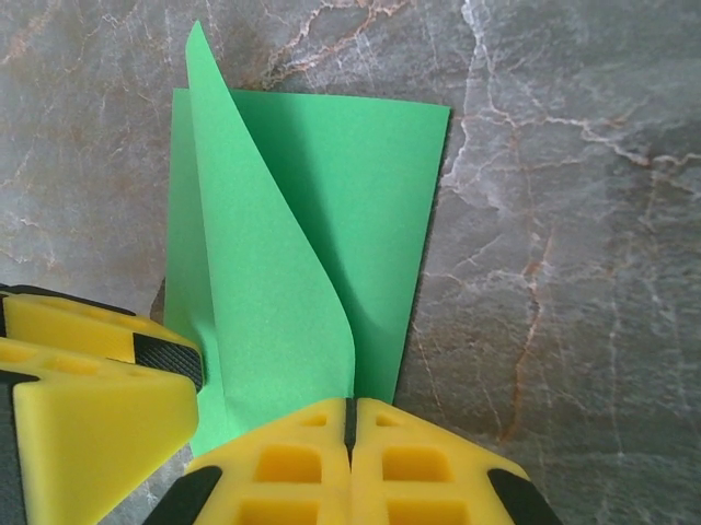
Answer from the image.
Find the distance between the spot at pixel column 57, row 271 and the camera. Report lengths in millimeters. Approximately 205mm
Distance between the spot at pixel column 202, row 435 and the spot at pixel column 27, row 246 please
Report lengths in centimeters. Approximately 16.0cm
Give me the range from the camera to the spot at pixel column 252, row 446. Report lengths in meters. Approximately 0.070m
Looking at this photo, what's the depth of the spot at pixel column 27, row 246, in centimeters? Approximately 22.4cm
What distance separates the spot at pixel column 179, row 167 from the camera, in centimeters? Approximately 13.4cm
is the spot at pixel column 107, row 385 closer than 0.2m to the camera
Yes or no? Yes
